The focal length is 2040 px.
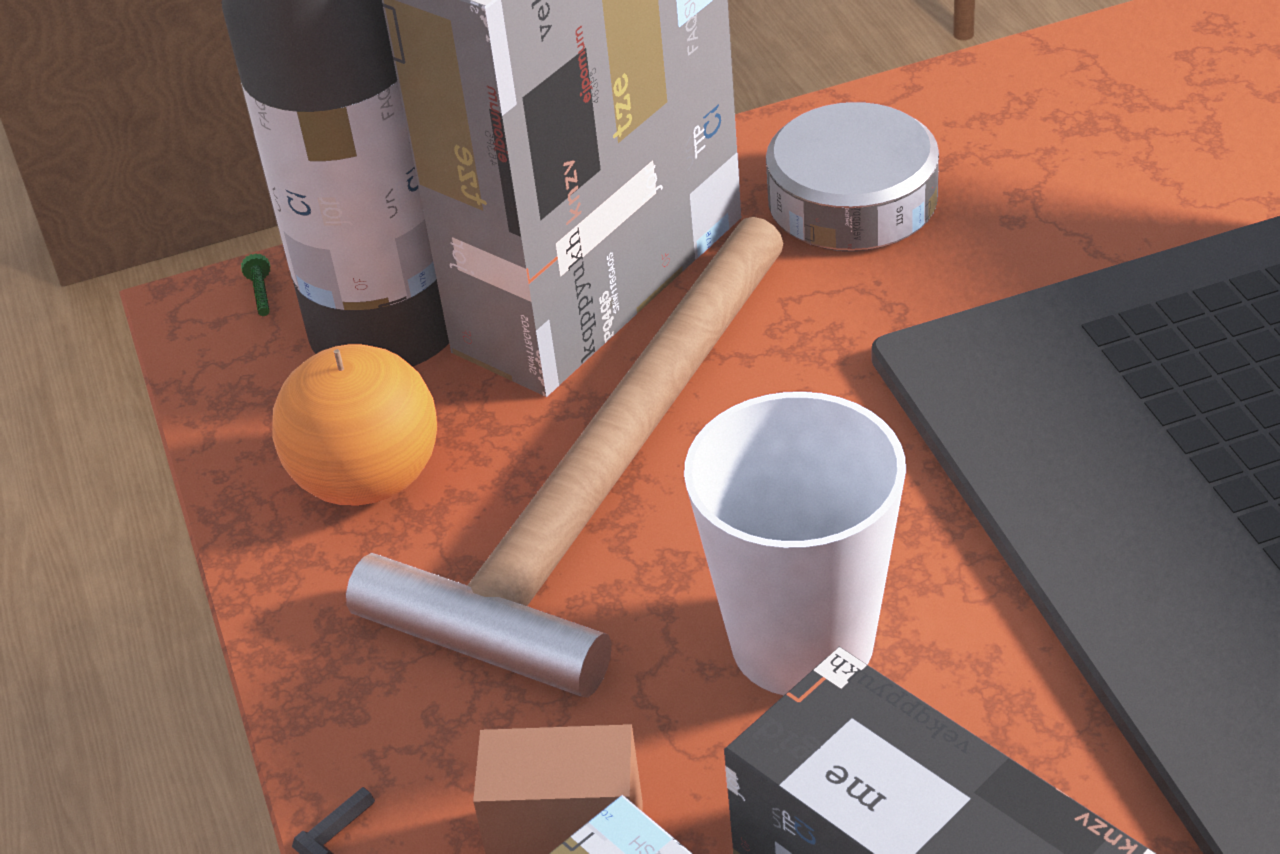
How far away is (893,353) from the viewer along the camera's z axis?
0.928 meters

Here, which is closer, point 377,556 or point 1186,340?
point 377,556

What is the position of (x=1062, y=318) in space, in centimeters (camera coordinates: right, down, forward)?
(19.4, -5.0, 93.6)

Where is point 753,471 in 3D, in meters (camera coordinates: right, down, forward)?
(0.045, 0.017, 0.801)

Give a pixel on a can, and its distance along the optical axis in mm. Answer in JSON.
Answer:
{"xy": [852, 176], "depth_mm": 989}

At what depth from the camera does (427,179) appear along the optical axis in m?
0.897

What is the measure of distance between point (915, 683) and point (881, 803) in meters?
0.141

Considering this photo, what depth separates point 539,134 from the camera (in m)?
0.862

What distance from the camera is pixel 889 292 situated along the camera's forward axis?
97.8cm

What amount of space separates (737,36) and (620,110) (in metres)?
1.982

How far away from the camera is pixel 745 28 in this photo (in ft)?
9.361

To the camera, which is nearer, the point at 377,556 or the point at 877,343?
the point at 377,556

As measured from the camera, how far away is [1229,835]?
0.727m

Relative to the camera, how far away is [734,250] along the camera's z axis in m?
0.971

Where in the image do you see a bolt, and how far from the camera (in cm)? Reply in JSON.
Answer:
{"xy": [257, 274], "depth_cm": 101.4}

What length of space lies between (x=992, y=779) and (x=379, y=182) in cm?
39.1

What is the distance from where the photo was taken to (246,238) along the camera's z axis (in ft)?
8.522

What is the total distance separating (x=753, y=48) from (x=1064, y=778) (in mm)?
2151

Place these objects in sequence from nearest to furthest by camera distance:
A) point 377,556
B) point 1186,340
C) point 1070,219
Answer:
1. point 377,556
2. point 1186,340
3. point 1070,219
